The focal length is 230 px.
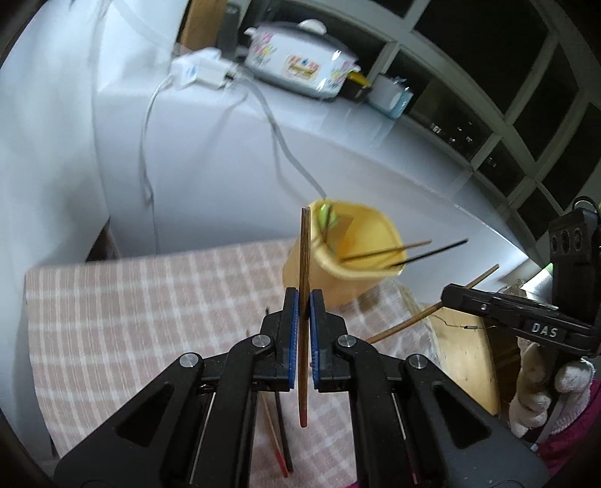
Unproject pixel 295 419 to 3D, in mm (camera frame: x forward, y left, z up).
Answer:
(228, 8, -233)

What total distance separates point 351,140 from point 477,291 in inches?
12.58

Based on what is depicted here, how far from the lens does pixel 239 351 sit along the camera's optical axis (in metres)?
0.07

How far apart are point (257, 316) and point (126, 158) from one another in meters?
0.37

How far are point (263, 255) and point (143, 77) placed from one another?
1.379 ft

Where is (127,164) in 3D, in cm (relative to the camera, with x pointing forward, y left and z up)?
(32.7, 32.6, 13.7)

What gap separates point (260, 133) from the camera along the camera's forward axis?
1.035ft

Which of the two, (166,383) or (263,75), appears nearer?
(166,383)

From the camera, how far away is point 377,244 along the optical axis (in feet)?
1.13

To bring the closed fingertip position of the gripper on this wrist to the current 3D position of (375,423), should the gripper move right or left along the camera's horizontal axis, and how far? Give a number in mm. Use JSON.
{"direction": "right", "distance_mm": 19}

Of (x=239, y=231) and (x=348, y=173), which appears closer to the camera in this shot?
(x=348, y=173)

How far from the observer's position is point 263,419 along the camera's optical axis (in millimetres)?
215

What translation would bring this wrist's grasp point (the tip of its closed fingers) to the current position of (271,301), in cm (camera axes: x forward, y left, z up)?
(20.1, 4.4, -6.0)

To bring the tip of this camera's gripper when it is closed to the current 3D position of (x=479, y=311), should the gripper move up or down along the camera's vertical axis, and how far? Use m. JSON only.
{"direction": "down", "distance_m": 0.020}

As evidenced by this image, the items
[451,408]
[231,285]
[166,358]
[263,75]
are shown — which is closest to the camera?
[451,408]

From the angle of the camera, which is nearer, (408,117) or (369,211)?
(369,211)

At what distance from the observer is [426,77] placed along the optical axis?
2.635 feet

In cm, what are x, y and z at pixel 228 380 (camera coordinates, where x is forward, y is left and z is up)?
(5.8, 2.2, -4.3)

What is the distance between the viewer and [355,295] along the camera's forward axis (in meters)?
0.33

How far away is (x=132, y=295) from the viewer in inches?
9.57

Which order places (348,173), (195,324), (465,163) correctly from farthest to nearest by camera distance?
(465,163)
(348,173)
(195,324)

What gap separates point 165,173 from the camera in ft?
1.17

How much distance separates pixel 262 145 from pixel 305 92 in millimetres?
226

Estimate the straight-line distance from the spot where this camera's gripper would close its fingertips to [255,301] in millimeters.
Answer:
210

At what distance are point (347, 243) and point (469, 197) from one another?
1.568 feet

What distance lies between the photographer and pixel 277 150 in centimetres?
33.8

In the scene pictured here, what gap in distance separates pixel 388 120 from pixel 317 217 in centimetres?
64.4
